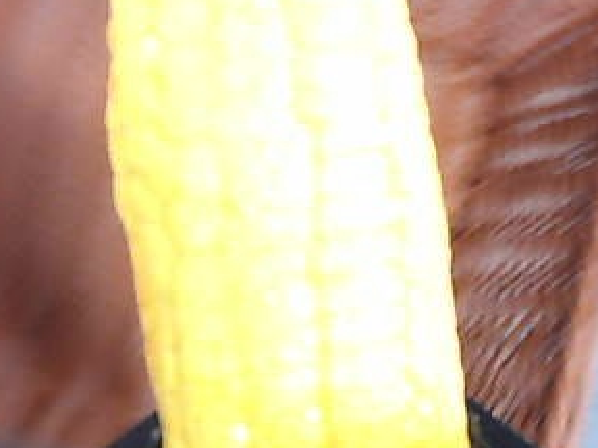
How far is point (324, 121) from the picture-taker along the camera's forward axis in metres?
0.097

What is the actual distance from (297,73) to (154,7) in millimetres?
17

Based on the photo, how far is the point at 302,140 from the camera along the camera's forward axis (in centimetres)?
9.7

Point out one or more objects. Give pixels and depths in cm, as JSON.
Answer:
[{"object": "bumpy yellow squash", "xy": [287, 264], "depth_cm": 9.7}]

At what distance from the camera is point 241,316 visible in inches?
3.89

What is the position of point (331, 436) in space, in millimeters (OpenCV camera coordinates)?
(3, 23, 100)

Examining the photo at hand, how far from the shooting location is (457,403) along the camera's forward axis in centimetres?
10.8

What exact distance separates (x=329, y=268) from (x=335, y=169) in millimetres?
10

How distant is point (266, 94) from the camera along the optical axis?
0.097 m

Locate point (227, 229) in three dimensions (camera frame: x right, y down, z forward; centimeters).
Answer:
(-0.7, 0.1, 9.8)

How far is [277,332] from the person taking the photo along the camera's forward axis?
98 mm

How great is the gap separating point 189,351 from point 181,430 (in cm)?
1.0

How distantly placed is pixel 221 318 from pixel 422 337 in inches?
0.87

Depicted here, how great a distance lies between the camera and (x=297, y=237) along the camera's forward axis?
9.7 cm

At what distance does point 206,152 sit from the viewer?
0.098 m
